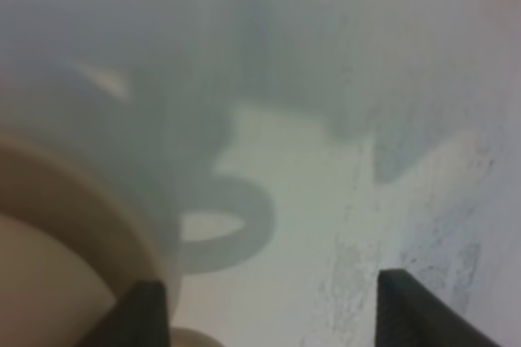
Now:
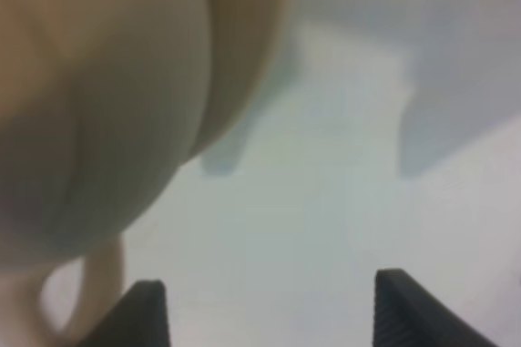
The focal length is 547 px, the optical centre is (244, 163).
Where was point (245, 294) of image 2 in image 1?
out of view
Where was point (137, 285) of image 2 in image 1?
on the gripper
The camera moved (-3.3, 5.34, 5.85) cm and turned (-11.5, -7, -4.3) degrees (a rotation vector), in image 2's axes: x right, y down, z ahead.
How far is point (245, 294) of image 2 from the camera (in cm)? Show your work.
In image 1: out of view, so can't triangulate
Depth by eye ≈ 17.3 cm
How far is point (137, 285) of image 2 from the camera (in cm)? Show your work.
In image 1: it moves with the camera, so can't triangulate
Depth by eye ≈ 11.5 cm
